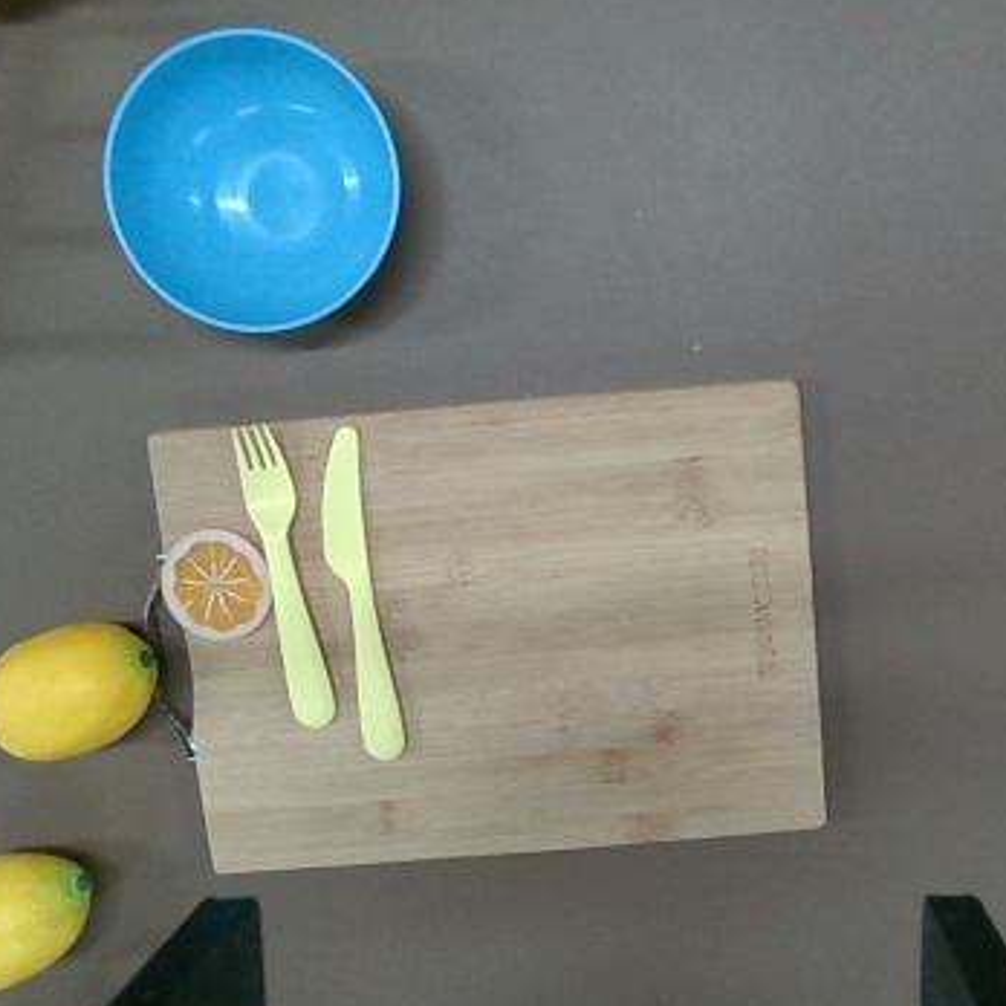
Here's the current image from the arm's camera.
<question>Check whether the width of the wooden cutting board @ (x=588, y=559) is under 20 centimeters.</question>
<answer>nope</answer>
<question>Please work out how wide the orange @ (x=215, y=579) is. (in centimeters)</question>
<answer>roughly 5.4 centimeters</answer>
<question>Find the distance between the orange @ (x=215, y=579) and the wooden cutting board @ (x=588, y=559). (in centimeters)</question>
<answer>roughly 19.1 centimeters</answer>
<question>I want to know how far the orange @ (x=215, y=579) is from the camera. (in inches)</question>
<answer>roughly 22.5 inches</answer>
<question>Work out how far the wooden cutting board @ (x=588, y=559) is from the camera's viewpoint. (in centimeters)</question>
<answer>roughly 57.4 centimeters</answer>
